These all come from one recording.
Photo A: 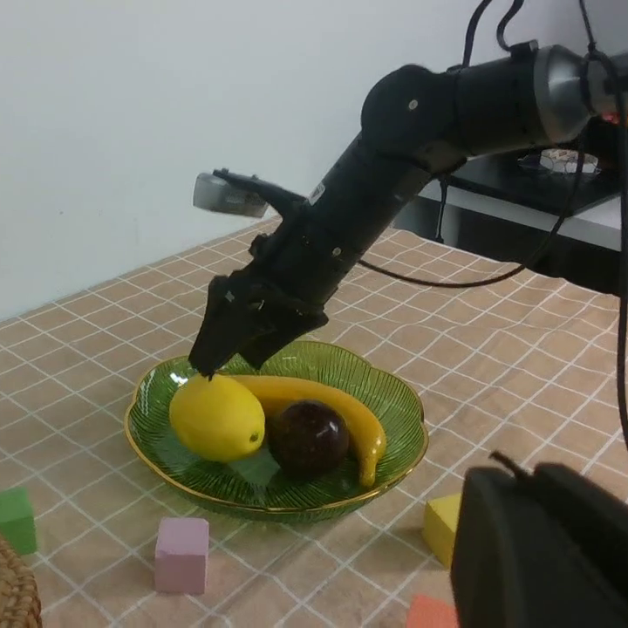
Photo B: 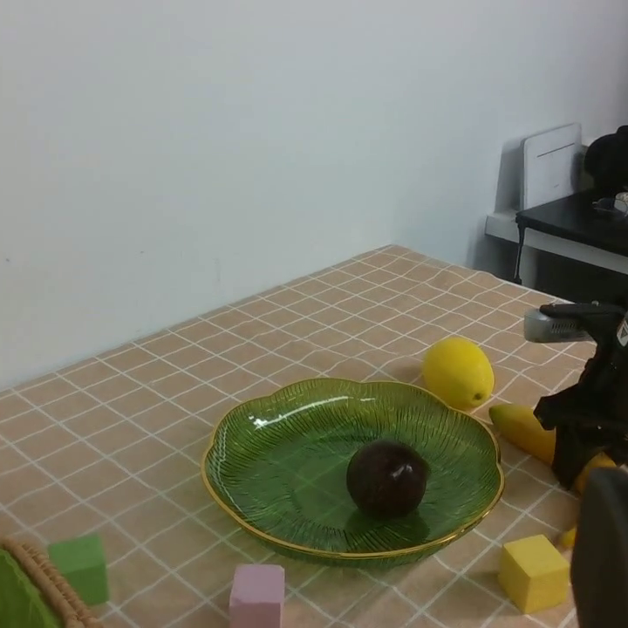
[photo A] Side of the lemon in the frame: left.
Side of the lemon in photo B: right.
